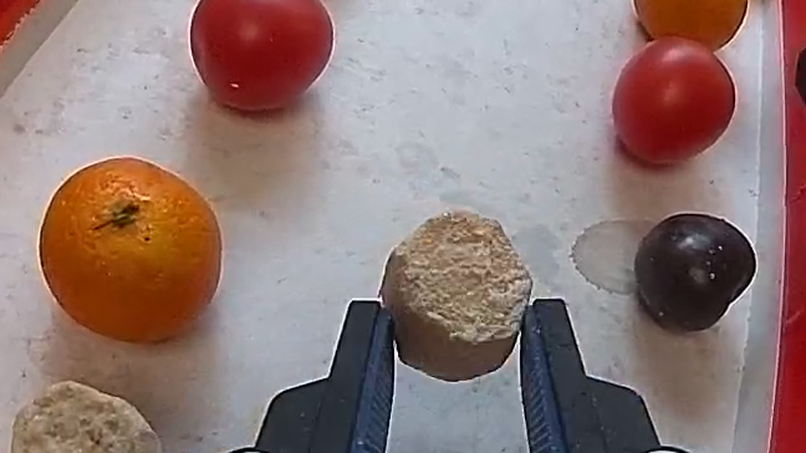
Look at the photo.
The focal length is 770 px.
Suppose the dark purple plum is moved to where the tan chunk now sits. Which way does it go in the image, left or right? Left.
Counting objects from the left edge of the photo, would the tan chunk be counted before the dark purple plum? Yes.
